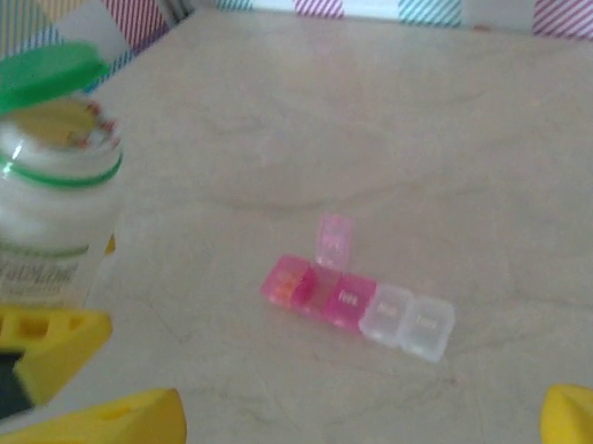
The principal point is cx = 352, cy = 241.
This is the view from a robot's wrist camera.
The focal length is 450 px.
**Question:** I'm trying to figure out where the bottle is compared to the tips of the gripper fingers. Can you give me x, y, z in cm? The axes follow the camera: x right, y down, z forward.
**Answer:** -9.1, -6.2, 4.1

